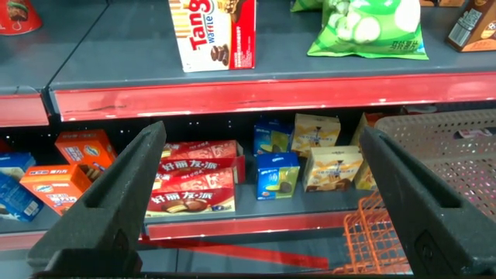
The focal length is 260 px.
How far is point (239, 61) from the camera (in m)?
0.311
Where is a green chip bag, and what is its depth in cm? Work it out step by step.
Position in the image: (370, 30)
Endpoints: (323, 26), (420, 30)
Size in pixels = sqrt((420 - 323)**2 + (30 - 26)**2) = 97 px
True size ~ 12.7 cm
Depth = focal length * true size / size in pixels = 260 * 12.7 / 97 = 34.0 cm
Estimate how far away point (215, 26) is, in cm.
27.9
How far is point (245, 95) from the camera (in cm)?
31.0
